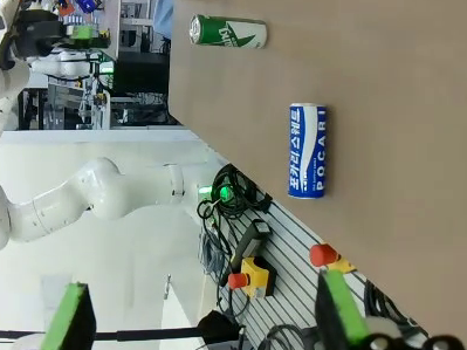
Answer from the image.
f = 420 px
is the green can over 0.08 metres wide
no
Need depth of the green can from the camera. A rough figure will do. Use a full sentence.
The distance between the camera and the green can comes out to 0.72 metres.
